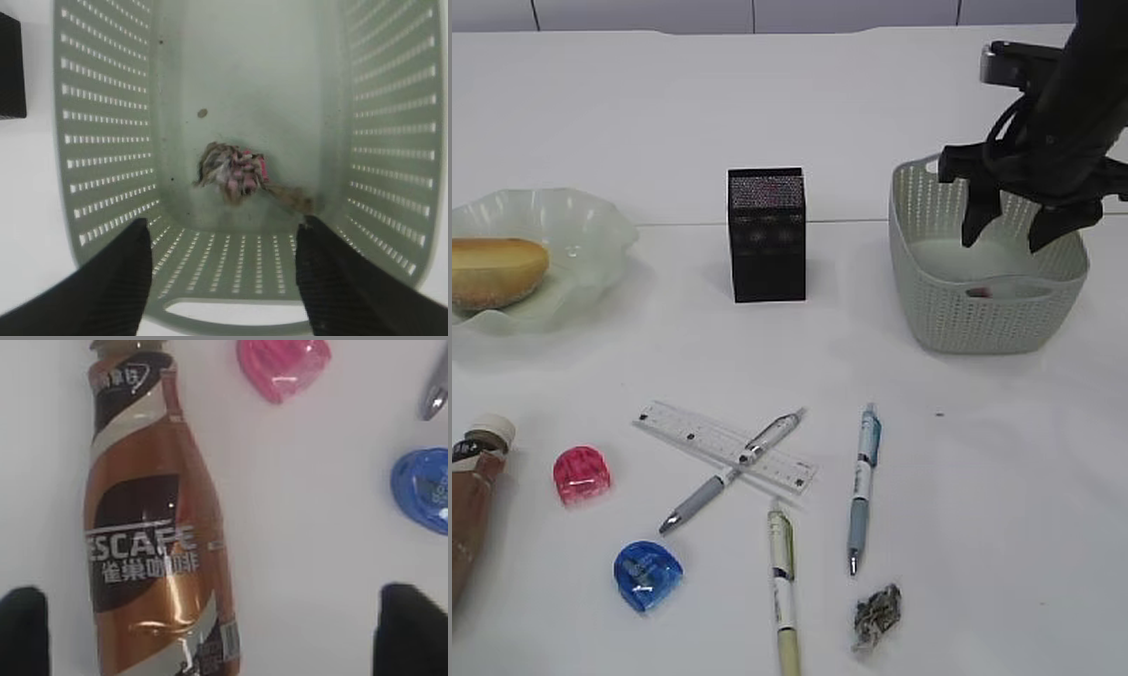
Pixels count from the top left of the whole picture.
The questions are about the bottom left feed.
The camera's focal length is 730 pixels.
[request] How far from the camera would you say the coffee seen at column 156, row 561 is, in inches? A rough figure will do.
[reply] Estimated at 11 in.
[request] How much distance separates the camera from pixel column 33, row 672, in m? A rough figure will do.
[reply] I'd say 0.11 m.
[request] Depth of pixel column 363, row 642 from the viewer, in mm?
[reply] It's about 358 mm away.
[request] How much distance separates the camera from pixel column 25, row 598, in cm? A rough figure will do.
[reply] Pixel column 25, row 598 sits about 11 cm away.
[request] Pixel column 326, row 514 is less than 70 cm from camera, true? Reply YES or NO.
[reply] YES
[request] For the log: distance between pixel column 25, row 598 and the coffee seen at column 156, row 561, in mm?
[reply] Close to 170 mm.
